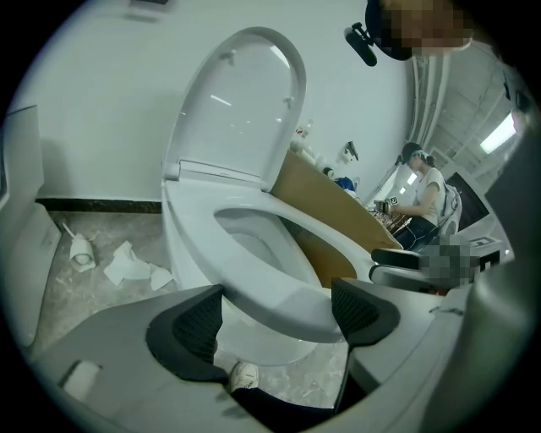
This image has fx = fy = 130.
farther from viewpoint pixel <293, 189> vs pixel <328, 200>: Pixel <293, 189>.
Euclidean pixel <184, 162>–pixel <293, 189>: 0.383 m.
farther-by pixel <290, 187> vs pixel <173, 160>: 0.232 m.
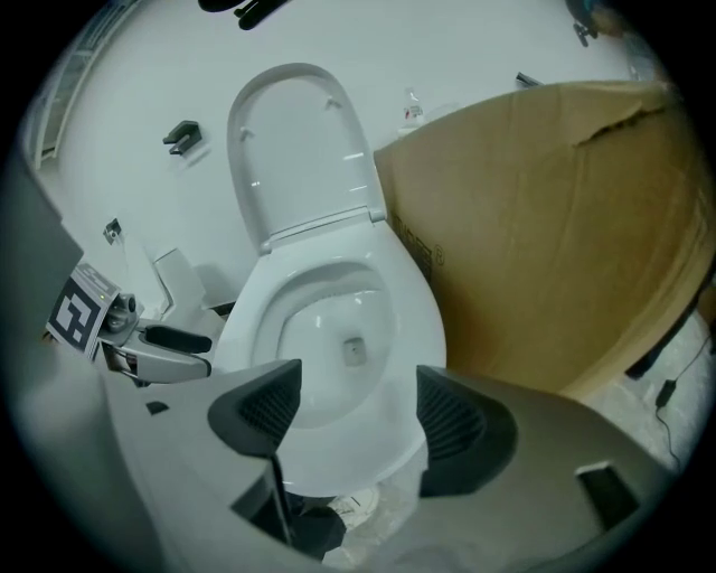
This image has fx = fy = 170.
farther from viewpoint pixel <452, 214> vs pixel <244, 336>: Pixel <244, 336>.
Euclidean pixel <391, 171>–pixel <244, 336>: 0.484 m.
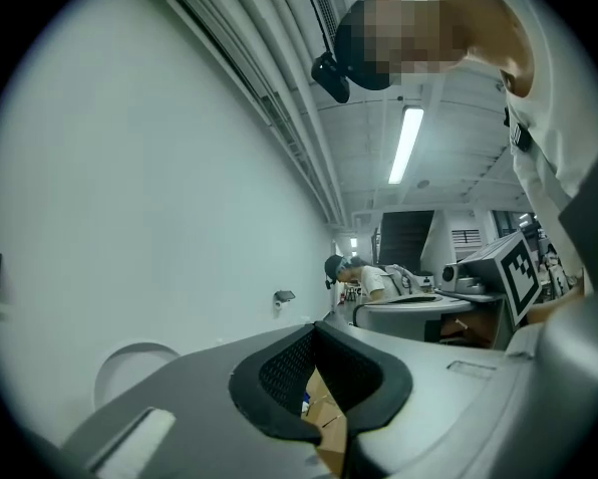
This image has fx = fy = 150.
farther from viewpoint pixel <248, 112> vs pixel <360, 191>: Pixel <360, 191>.
Euclidean pixel <248, 112>–pixel <360, 191>: 2.333 m.
